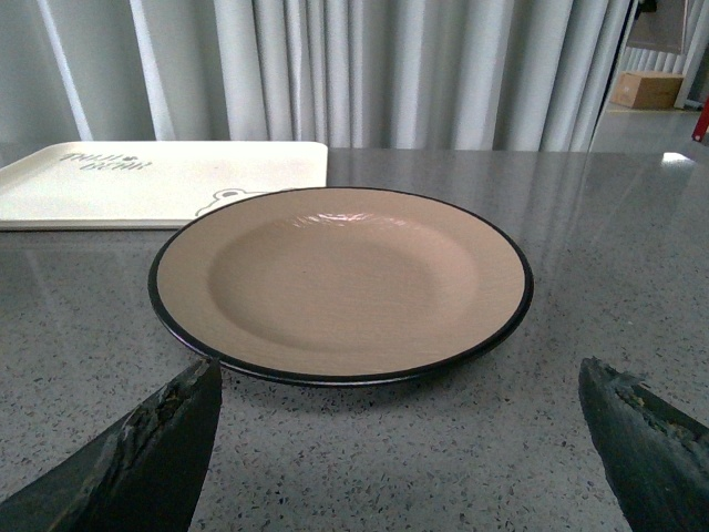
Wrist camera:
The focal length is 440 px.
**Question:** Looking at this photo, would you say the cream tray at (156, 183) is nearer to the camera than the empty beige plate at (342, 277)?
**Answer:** No.

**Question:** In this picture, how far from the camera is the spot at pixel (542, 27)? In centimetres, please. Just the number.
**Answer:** 59.5

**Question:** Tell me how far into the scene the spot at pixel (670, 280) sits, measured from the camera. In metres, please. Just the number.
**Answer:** 0.348

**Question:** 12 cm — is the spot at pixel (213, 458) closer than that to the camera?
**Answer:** No.

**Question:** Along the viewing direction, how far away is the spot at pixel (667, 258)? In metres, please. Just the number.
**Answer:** 0.380

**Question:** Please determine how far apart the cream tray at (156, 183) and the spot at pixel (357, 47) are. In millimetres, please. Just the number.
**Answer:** 318

